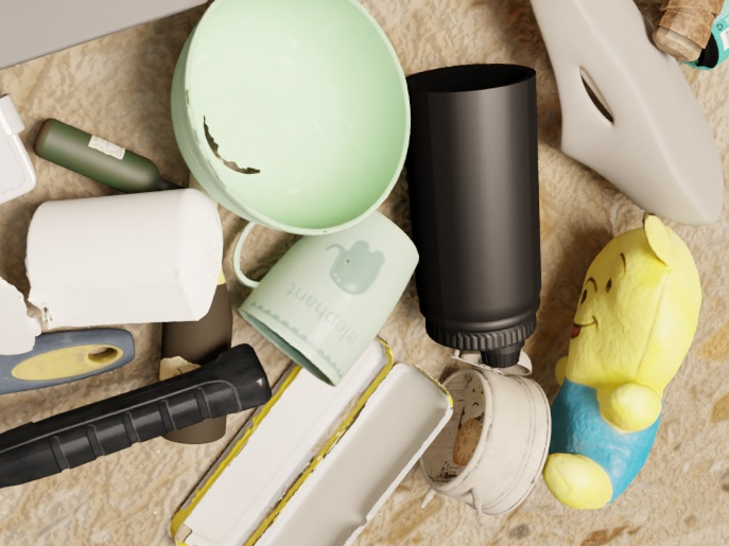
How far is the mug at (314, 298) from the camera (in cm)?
63.6
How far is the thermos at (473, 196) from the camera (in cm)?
65.6
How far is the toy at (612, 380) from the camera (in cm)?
70.5
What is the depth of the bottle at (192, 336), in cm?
62.8
